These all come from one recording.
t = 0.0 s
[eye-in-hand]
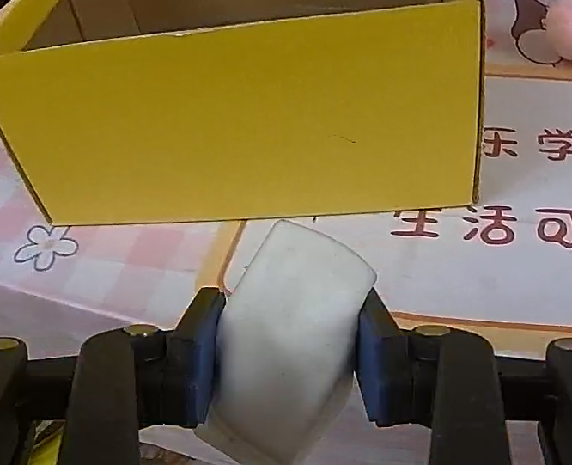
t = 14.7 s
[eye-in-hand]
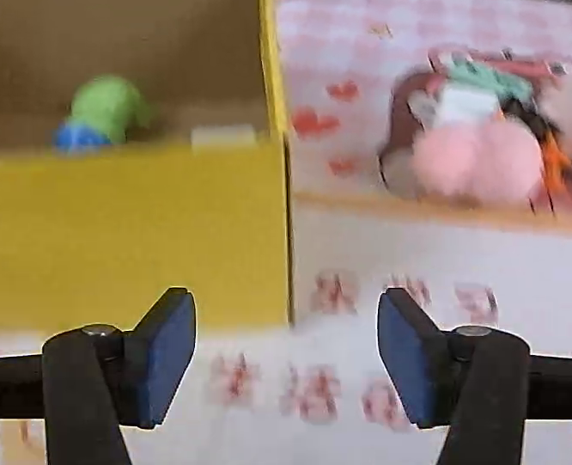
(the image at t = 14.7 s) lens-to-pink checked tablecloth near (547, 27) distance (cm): 56.8
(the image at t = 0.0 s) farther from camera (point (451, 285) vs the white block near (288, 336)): point (451, 285)
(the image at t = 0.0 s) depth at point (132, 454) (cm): 6.7
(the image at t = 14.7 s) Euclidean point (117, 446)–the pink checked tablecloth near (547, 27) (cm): 61.2
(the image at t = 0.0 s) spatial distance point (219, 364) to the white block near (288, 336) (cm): 1.4
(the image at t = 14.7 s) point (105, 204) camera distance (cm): 25.6
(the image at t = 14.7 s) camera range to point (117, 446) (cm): 6.8
